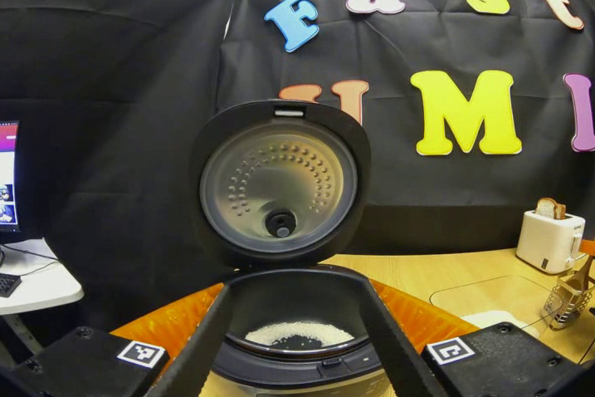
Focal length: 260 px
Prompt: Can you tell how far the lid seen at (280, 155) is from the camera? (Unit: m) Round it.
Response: That's 0.29 metres.

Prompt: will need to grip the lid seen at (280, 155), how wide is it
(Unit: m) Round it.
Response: 0.21 metres

